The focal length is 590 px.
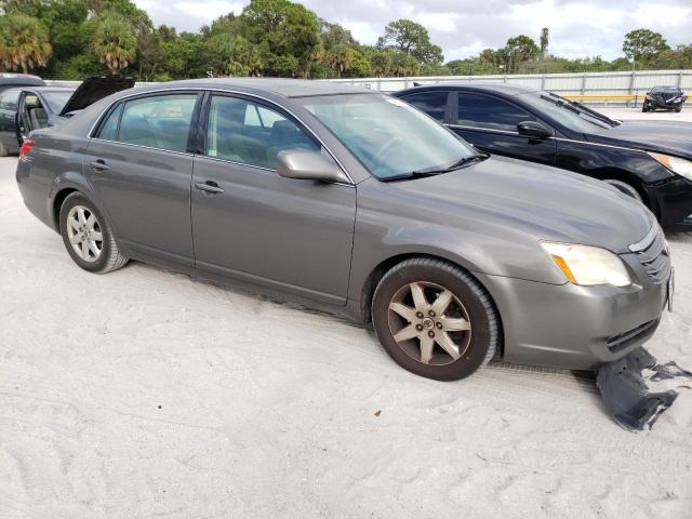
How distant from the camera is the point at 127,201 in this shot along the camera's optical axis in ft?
14.0

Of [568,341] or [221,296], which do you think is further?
[221,296]

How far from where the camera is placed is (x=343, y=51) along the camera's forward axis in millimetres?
68375

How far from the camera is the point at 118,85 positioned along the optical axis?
9.73 meters

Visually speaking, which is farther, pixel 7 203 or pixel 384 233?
pixel 7 203

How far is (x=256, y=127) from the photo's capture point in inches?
147

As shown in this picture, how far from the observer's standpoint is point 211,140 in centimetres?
387

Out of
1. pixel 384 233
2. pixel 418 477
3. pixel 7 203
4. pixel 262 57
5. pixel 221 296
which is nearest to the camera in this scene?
pixel 418 477

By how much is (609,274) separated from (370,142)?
5.18ft

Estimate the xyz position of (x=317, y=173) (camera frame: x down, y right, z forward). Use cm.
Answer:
(-48, -16, 325)

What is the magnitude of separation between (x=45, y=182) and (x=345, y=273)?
2984mm

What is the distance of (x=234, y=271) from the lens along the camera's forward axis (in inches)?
152

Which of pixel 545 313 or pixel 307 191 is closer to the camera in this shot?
pixel 545 313

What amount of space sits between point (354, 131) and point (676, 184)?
11.3 feet

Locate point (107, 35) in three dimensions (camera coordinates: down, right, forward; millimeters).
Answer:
(-19539, -20764, 51000)

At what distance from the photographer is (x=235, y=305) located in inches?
168

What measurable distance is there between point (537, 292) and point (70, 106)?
8.73 m

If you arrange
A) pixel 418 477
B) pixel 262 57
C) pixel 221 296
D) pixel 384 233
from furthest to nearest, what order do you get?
pixel 262 57 → pixel 221 296 → pixel 384 233 → pixel 418 477

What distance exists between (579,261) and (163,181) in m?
2.71

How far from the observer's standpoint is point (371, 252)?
325cm

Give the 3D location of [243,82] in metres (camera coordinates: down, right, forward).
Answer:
(-1.21, -0.70, 4.02)

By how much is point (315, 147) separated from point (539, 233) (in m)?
1.37

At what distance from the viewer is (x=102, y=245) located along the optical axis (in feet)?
15.5
